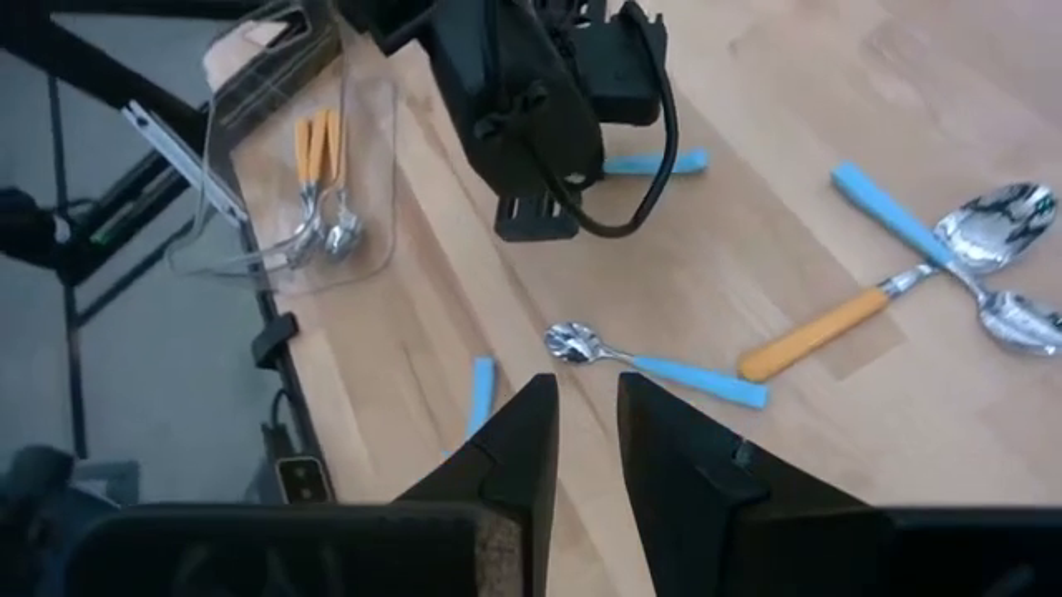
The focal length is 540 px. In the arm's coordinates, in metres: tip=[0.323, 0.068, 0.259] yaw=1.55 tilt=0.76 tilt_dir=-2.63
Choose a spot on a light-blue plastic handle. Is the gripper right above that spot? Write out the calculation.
Light-blue plastic handle: pixel (742, 392)
Going straight down, the gripper lands at: (730, 434)
Gap right in the picture ≈ 0.009 m
Gap up in the picture ≈ 0.026 m
Picture right, in the arm's axes = (cos(yaw), sin(yaw)) = (cos(1.55), sin(1.55)) = (0.021, 1.000)
Picture up, in the arm's axes = (-sin(yaw), cos(yaw)) = (-1.000, 0.021)
Move = gap right * picture right + gap up * picture up = 0.009 * (0.021, 1.000) + 0.026 * (-1.000, 0.021) = (-0.026, 0.010) m
New position = tip + move = (0.323, 0.068) + (-0.026, 0.010) = (0.297, 0.078) m
Distance to move = sqrt((-0.026)^2 + 0.010^2) = 0.028 m
Lined up (within 0.02 m)? 0.028 >= 0.02, so no
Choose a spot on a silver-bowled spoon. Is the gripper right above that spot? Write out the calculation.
Silver-bowled spoon: pixel (576, 347)
Going straight down, the gripper lands at: (730, 434)
Gap right in the picture ≈ -0.100 m
Gap up in the picture ≈ 0.063 m
Picture right, in the arm's axes = (cos(yaw), sin(yaw)) = (cos(1.55), sin(1.55)) = (0.021, 1.000)
Picture up, in the arm's axes = (-sin(yaw), cos(yaw)) = (-1.000, 0.021)
Move = gap right * picture right + gap up * picture up = -0.100 * (0.021, 1.000) + 0.063 * (-1.000, 0.021) = (-0.065, -0.099) m
New position = tip + move = (0.323, 0.068) + (-0.065, -0.099) = (0.258, -0.031) m
Distance to move = sqrt((-0.065)^2 + (-0.099)^2) = 0.118 m
Lined up (within 0.02 m)? 0.118 >= 0.02, so no
